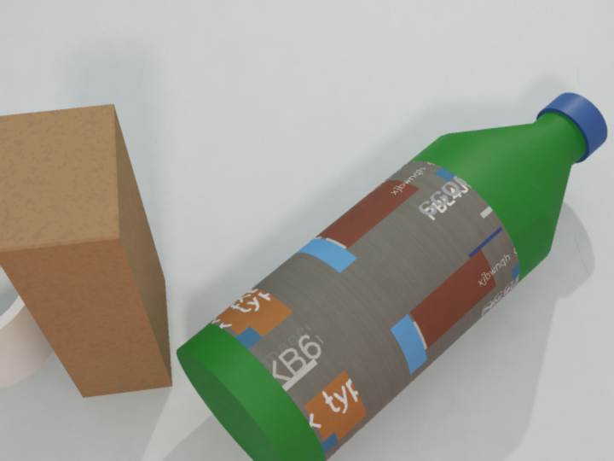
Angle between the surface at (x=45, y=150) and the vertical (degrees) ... 90
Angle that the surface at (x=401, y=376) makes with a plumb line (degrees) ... 17
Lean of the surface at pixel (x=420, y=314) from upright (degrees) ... 48
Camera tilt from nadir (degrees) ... 29
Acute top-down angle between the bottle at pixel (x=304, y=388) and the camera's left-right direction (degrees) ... 43
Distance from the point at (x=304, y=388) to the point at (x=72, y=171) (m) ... 0.111
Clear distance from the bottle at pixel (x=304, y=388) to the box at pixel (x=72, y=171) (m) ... 0.006
